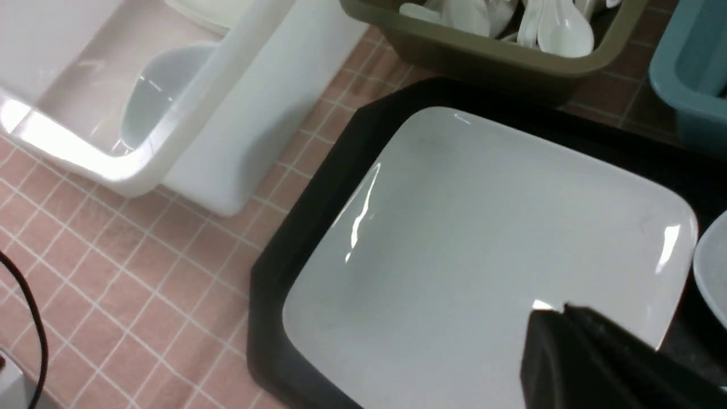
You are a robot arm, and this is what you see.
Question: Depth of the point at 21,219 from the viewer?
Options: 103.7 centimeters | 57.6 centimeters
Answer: 57.6 centimeters

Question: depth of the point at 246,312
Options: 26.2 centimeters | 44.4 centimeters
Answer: 44.4 centimeters

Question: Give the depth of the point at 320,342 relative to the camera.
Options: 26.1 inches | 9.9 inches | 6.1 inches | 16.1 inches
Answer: 16.1 inches

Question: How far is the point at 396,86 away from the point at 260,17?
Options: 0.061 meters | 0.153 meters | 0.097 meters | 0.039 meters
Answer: 0.153 meters

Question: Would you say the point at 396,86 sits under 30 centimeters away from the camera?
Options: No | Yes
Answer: No

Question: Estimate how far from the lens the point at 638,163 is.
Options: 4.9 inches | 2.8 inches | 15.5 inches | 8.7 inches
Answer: 15.5 inches

